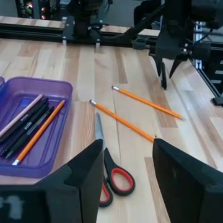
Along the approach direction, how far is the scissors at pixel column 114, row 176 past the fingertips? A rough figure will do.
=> 17 cm ahead.
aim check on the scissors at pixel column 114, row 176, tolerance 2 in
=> no
